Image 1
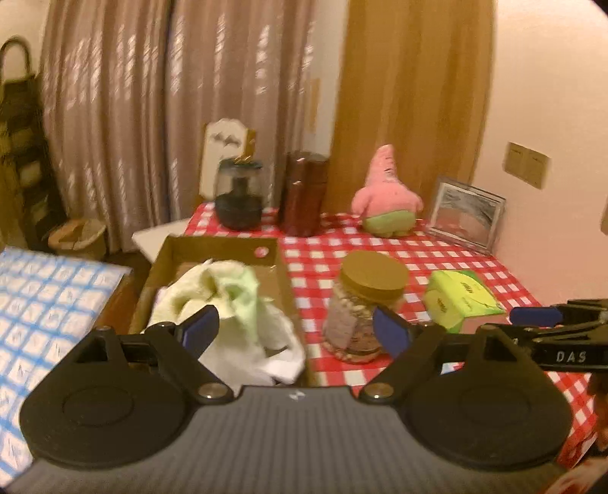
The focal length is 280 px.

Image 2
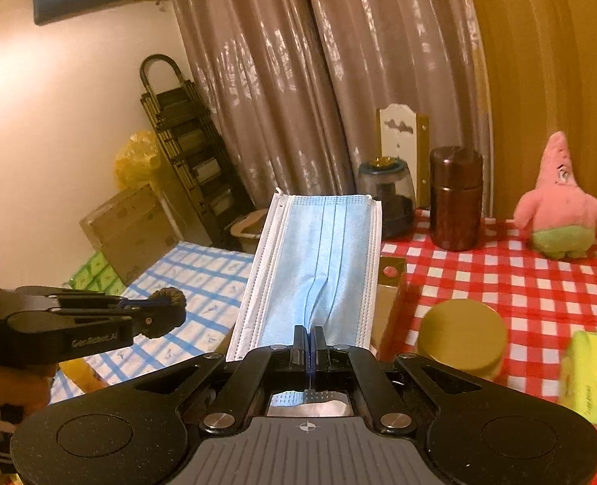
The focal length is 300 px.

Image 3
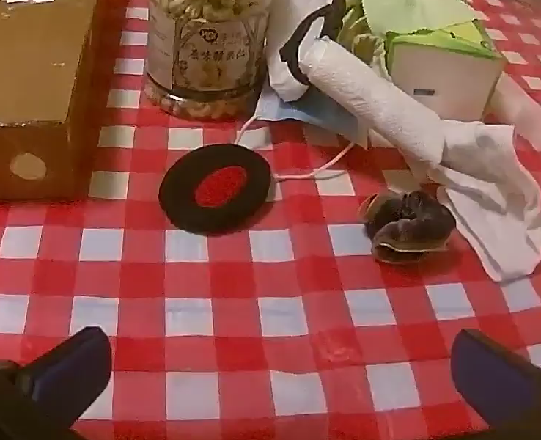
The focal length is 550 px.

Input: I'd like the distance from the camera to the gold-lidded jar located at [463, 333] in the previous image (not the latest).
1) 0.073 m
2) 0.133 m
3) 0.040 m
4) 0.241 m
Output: 4
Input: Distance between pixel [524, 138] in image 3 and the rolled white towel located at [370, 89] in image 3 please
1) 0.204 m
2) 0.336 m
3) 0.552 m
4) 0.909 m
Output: 1
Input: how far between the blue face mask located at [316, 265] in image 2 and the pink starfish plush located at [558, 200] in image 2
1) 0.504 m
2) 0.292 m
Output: 1
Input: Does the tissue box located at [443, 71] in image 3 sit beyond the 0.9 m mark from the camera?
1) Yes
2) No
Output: 2
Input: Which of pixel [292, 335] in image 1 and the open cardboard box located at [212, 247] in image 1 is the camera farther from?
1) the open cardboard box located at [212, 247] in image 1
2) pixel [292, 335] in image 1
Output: 1
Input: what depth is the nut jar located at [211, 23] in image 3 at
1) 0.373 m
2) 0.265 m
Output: 1
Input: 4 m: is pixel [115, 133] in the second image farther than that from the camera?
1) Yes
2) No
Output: 2
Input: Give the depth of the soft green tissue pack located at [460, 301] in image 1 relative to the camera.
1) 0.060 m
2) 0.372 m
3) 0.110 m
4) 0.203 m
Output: 2
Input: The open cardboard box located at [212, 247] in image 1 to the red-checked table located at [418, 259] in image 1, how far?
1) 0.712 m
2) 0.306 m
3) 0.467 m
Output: 3
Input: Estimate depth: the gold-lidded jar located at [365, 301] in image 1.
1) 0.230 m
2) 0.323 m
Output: 2
